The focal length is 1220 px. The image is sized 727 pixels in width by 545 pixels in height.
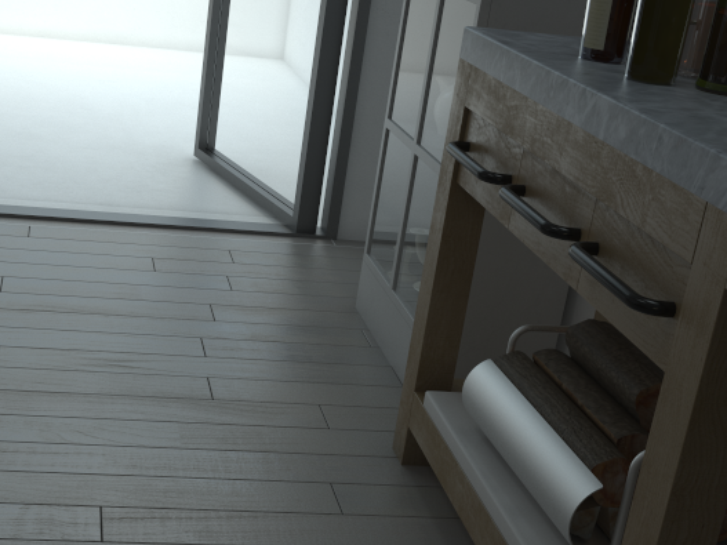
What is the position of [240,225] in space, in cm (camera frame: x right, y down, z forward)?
(-43, -17, 430)

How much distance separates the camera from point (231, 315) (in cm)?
349

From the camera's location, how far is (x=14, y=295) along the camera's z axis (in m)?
3.38

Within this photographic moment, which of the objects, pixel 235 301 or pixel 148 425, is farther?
pixel 235 301

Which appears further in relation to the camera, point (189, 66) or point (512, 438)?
point (189, 66)

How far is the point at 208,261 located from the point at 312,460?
52.9 inches

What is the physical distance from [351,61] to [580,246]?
240 cm

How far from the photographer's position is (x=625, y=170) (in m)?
1.80

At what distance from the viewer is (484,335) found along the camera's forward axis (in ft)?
10.2

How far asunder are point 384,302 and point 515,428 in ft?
4.06

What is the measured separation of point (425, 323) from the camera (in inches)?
104

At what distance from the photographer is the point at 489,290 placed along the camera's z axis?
3068 millimetres

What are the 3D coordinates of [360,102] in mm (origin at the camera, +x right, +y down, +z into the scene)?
(-12, -578, 4210)

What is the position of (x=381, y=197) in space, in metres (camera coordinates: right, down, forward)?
(0.25, -1.10, 18.18)

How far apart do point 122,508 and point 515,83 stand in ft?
3.64

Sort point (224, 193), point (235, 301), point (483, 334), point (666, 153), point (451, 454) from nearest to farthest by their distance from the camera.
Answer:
point (666, 153), point (451, 454), point (483, 334), point (235, 301), point (224, 193)

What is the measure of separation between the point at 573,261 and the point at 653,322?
0.28 m

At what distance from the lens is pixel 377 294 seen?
137 inches

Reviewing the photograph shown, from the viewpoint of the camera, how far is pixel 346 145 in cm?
424

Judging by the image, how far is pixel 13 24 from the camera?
299 inches

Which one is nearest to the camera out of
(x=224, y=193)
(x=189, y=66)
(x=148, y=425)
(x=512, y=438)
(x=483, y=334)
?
(x=512, y=438)

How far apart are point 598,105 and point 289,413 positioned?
1291mm

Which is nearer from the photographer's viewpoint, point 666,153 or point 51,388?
point 666,153
